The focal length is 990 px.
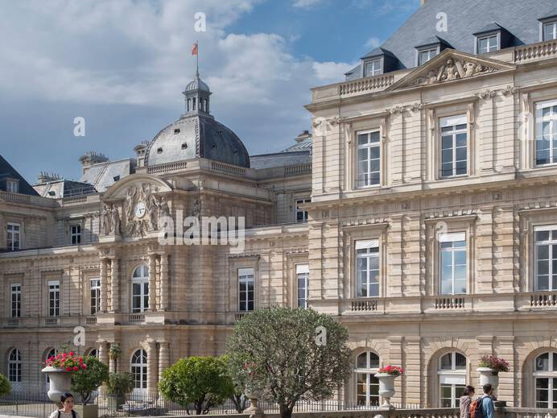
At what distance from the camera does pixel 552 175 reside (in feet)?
93.4

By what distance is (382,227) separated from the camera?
31.7 m

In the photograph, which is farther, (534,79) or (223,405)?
(223,405)

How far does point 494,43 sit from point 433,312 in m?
8.32

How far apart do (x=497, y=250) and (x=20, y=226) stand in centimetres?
3528

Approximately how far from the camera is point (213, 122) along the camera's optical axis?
51578 mm

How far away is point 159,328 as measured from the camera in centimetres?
4478

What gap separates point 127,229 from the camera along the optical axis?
157ft

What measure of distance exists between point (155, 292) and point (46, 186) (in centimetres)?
2319

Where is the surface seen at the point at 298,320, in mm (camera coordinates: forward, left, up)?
(17571, -349, -1969)

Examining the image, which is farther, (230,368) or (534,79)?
(534,79)

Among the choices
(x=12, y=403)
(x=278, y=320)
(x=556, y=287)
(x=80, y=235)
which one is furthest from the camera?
(x=80, y=235)

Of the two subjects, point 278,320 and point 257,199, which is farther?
point 257,199

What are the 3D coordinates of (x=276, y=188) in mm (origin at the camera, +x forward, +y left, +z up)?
(49513, 113, 990)

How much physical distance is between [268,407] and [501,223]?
1093 cm

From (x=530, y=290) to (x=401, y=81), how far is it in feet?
25.3

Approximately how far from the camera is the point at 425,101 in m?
31.3

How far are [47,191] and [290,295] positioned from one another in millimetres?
28124

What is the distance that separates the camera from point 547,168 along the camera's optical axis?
28.9 m

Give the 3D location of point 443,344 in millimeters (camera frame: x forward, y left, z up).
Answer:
(30111, -4940, -4077)

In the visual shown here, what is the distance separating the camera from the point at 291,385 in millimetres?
17134

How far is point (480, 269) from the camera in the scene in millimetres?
29652

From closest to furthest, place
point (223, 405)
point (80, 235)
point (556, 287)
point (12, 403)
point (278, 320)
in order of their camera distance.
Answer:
point (278, 320) → point (556, 287) → point (223, 405) → point (12, 403) → point (80, 235)
